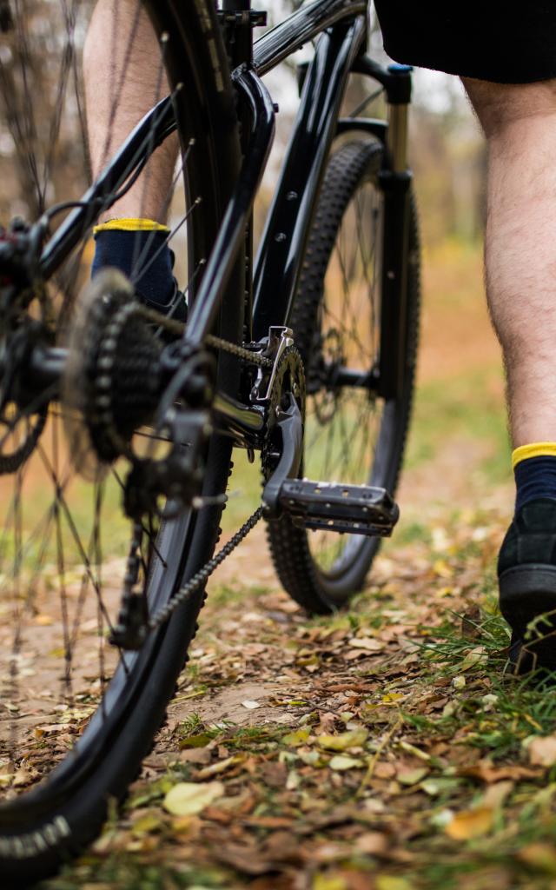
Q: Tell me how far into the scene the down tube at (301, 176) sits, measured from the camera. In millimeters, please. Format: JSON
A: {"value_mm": 1663}
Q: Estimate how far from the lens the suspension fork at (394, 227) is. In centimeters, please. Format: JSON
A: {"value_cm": 212}
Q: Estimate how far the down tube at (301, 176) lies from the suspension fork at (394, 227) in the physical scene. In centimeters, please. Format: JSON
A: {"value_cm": 48}
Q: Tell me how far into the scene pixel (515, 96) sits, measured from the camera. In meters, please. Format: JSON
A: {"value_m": 1.48}
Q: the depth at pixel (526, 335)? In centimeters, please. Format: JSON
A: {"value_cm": 146}
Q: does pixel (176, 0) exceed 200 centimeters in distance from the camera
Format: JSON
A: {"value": false}
